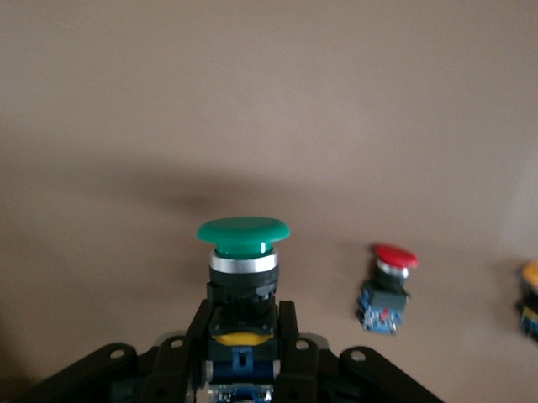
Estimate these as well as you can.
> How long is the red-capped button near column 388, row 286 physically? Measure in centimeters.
8.2 cm
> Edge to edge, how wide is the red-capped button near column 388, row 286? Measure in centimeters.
4.1 cm
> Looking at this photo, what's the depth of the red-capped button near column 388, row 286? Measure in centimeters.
29.9 cm
